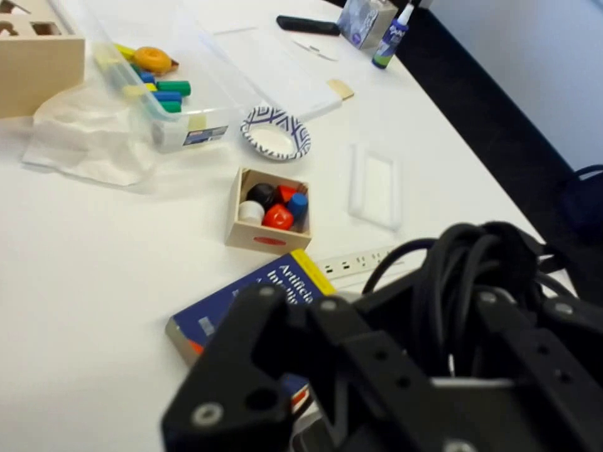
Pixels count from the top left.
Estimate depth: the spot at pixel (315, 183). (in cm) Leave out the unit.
96.8

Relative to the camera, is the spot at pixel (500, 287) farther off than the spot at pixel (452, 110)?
No

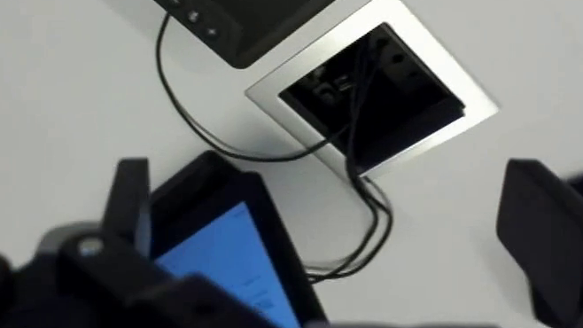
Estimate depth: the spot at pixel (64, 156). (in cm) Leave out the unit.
65.6

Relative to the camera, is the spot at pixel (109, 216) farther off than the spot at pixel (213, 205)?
No

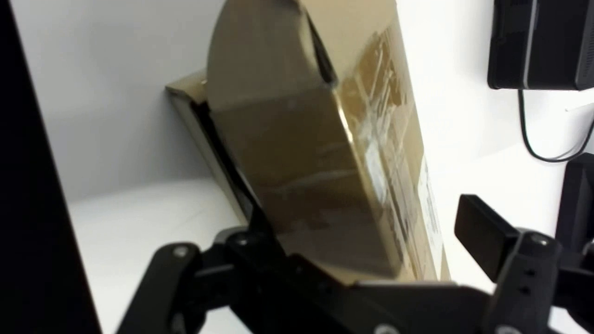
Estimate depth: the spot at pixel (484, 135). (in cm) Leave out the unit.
34.6

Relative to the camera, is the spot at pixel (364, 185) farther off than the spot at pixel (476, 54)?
No

